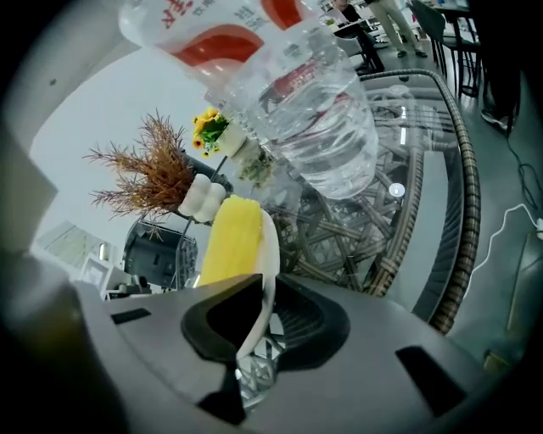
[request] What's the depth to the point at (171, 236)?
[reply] 47 inches
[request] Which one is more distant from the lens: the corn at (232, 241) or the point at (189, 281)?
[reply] the point at (189, 281)
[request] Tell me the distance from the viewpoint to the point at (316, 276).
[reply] 4 inches
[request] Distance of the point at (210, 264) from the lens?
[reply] 5 inches
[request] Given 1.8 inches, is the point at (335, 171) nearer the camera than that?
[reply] no
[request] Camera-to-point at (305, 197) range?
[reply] 6 inches
